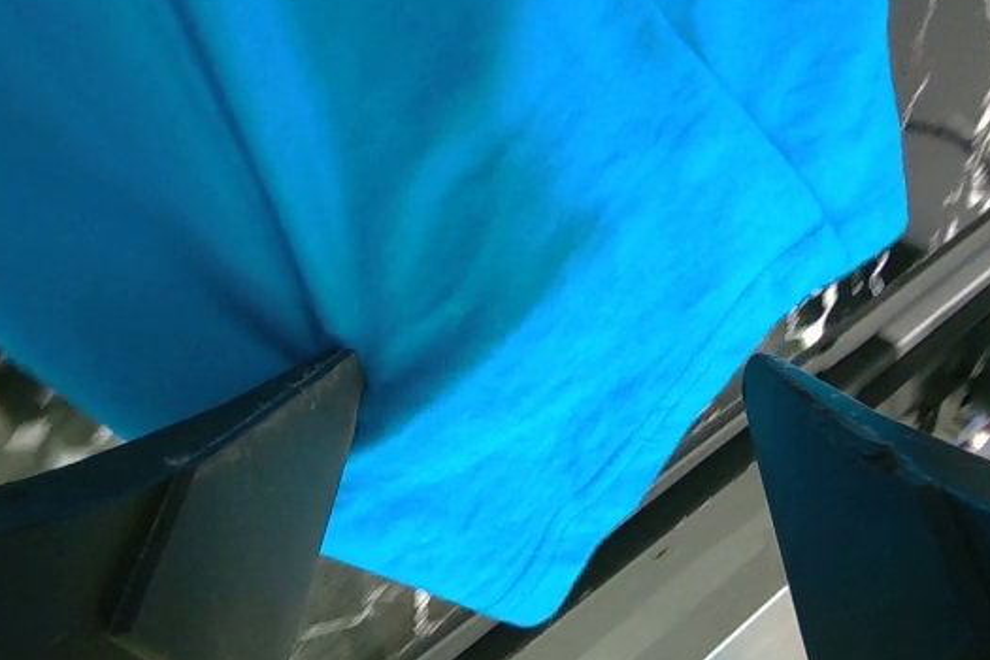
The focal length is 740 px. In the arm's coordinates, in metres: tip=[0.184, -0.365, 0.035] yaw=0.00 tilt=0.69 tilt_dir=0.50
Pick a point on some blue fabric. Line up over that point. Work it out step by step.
Blue fabric: pixel (506, 108)
Where the gripper would land: (492, 329)
Offset right in the image ≈ 0.006 m
Offset up in the image ≈ 0.049 m
Image right, in the arm's axes = (cos(yaw), sin(yaw)) = (cos(0.00), sin(0.00)) = (1.000, 0.000)
Image up, in the arm's axes = (-sin(yaw), cos(yaw)) = (0.000, 1.000)
Move = offset right × image right + offset up × image up = 0.006 × (1.000, 0.000) + 0.049 × (0.000, 1.000) = (0.006, 0.049) m
Target = tip + move = (0.184, -0.365) + (0.006, 0.049) = (0.190, -0.316) m
Length of the move = √(0.006² + 0.049²) = 0.049 m
Lined up to begin with (within 0.02 m)? 0.049 ≥ 0.02, so no
